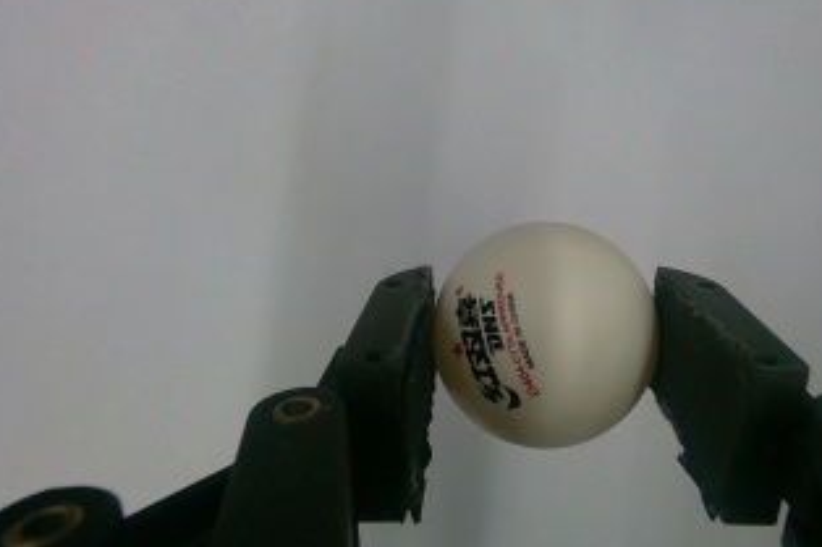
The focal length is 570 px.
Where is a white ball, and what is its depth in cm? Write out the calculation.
Pixel: (545, 315)
Endpoints: (544, 223), (544, 446)
Size in the image = 446 - 223 = 223 px
Real size: about 3.4 cm
Depth = focal length * real size / size in the image = 570 * 3.4 / 223 = 8.7 cm
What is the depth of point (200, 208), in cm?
27.6
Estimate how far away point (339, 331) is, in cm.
25.9
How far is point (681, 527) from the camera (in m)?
0.229
